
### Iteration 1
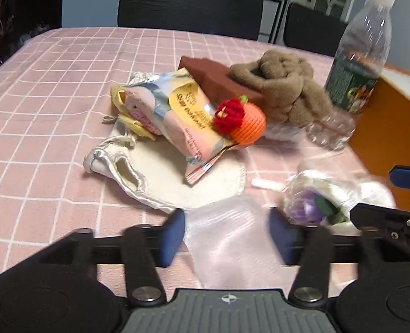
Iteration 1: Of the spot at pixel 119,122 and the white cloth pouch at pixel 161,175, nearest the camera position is the white cloth pouch at pixel 161,175.

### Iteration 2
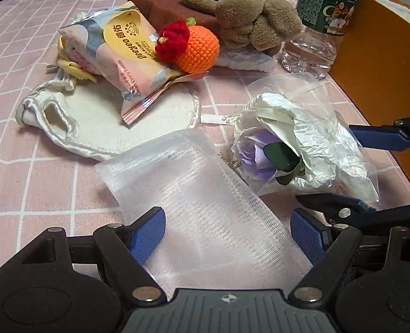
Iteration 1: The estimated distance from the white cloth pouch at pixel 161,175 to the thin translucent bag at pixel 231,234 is 9.1 cm.
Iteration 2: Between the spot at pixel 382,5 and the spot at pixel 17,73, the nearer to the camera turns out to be the spot at pixel 382,5.
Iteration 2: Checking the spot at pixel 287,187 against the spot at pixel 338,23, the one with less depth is the spot at pixel 287,187.
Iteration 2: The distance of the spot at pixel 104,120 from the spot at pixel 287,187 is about 15.2 cm.
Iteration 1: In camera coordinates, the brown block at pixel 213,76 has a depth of 32.2 cm.
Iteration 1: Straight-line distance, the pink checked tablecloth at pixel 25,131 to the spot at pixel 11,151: 3.8 cm.
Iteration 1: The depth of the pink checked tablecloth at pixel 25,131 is 28.0 cm.
